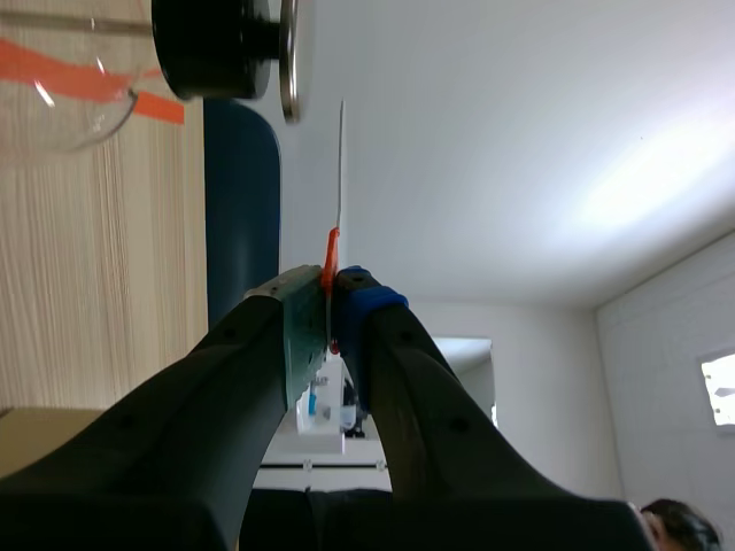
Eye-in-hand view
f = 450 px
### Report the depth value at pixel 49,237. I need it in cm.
25.3 cm.

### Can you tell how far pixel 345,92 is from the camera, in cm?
132.0 cm.

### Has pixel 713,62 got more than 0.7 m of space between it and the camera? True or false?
True.

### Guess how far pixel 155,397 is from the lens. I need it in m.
0.068 m.

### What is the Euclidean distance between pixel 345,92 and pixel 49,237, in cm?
118.7 cm.

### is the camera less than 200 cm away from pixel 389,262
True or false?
False.

